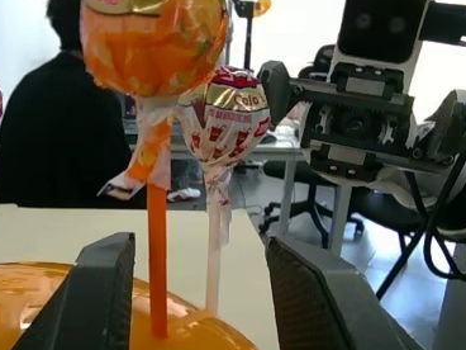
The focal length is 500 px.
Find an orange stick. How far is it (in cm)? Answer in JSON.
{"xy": [157, 195], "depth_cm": 13.5}
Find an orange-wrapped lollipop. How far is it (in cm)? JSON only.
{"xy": [155, 9], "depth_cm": 10.6}
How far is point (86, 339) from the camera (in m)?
0.069
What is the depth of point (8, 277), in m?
0.138
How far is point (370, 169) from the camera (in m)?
0.305
